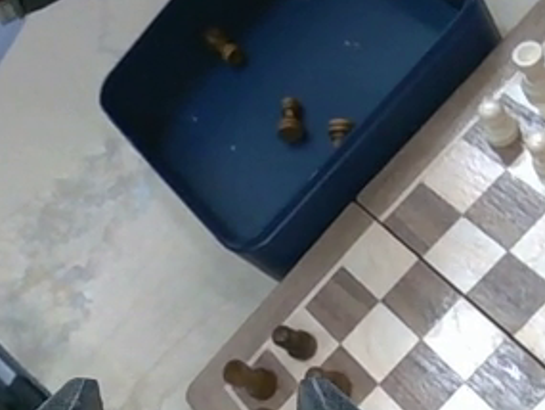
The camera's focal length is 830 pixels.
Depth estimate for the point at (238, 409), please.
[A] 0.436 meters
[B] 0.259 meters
[A]
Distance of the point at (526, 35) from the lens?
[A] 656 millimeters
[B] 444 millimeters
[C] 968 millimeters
[B]
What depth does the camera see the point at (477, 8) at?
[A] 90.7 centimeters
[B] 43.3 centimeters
[B]
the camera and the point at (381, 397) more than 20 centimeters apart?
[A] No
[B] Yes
[B]
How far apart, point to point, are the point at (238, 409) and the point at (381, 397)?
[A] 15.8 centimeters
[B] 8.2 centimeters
[B]
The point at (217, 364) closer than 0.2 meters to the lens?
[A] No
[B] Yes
[A]
